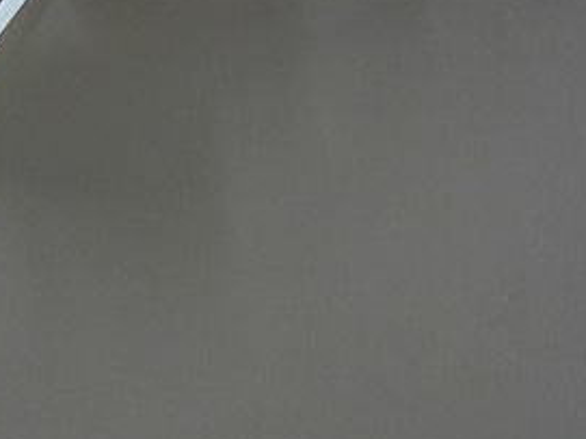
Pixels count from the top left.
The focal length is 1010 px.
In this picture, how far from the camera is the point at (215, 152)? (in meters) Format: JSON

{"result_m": 0.429}

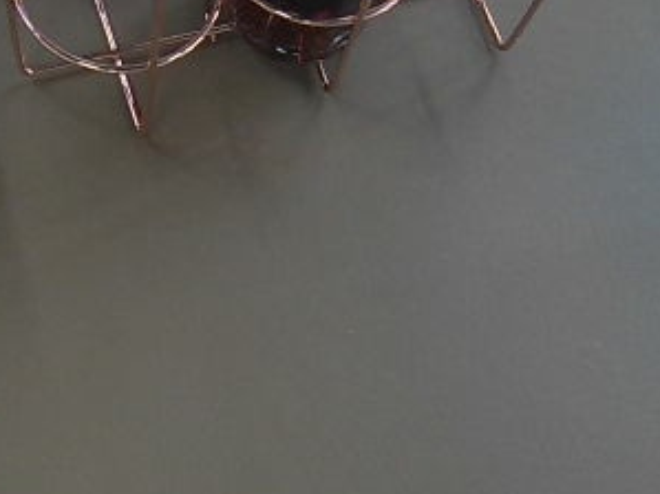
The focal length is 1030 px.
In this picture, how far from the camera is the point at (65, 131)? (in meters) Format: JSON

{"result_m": 0.451}

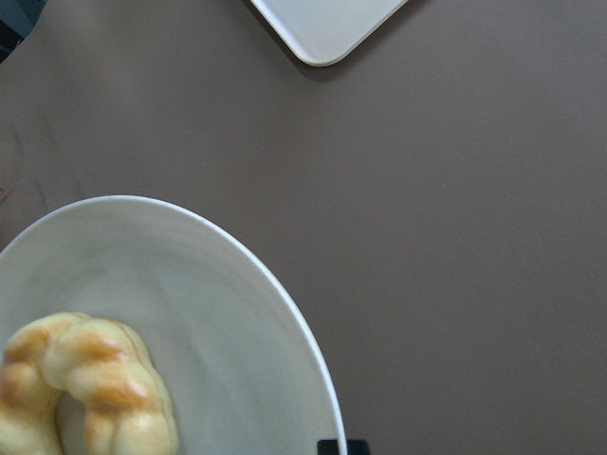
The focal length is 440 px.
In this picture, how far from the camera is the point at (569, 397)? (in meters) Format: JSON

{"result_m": 0.307}

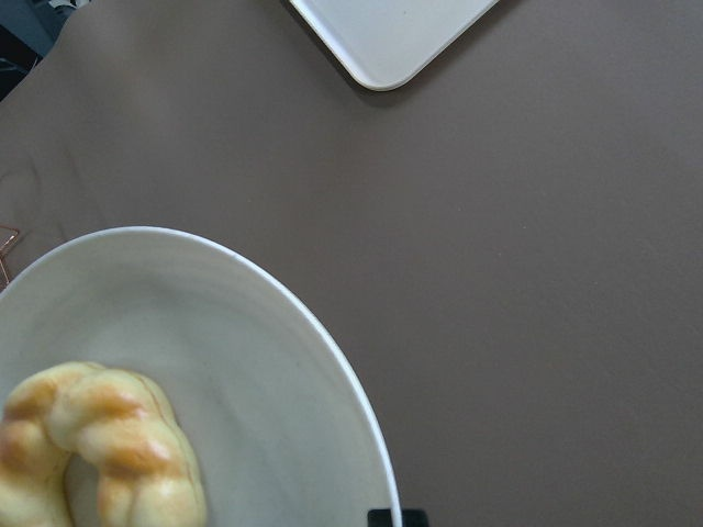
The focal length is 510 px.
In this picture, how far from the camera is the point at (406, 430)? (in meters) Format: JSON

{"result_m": 0.370}

